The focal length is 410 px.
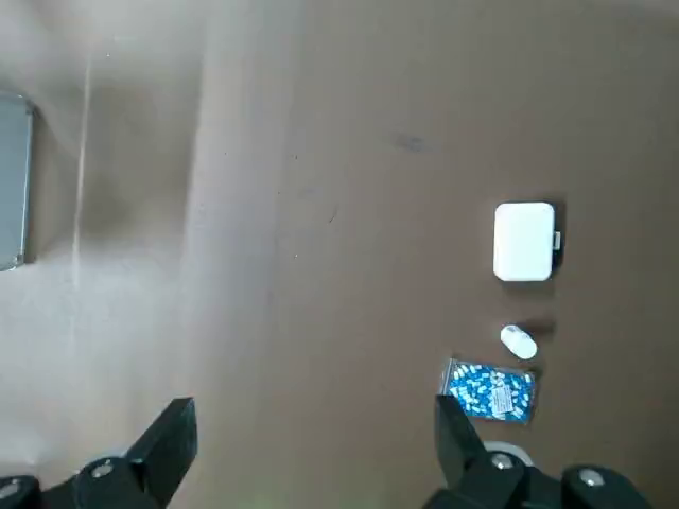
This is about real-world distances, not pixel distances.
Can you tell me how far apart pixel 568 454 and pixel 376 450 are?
0.988 ft

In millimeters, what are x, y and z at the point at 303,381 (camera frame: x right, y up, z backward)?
(-57, -193, -635)

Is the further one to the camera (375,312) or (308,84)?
(375,312)

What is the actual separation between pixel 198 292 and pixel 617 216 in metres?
0.622

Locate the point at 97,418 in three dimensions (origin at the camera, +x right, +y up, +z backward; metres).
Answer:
(-0.392, -0.261, -0.655)

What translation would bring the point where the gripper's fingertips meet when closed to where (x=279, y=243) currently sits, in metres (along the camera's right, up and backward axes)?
(-0.082, 0.074, -0.449)

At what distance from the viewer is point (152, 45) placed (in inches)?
22.37

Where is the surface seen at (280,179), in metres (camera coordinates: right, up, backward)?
(-0.087, 0.110, -0.591)

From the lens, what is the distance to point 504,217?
1.863ft

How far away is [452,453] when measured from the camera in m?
0.117

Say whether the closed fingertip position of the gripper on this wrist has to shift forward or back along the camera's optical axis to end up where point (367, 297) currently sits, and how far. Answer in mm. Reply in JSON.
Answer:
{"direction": "forward", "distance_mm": 457}

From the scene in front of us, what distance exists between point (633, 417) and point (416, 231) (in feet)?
1.462

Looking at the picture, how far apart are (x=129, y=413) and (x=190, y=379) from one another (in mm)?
118

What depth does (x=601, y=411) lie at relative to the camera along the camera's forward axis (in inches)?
24.73

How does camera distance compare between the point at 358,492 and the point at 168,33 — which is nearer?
the point at 168,33

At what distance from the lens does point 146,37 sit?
0.567 m

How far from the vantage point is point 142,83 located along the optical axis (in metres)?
0.576

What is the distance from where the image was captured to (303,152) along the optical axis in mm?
584

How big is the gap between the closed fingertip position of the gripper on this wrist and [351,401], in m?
0.512

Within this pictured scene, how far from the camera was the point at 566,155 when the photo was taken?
1.882ft

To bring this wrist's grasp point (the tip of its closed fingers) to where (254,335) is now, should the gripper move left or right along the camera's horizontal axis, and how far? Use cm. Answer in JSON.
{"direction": "left", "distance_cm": 12.4}

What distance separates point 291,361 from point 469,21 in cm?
54.6

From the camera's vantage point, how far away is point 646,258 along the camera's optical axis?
23.29 inches

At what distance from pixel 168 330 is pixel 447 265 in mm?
434
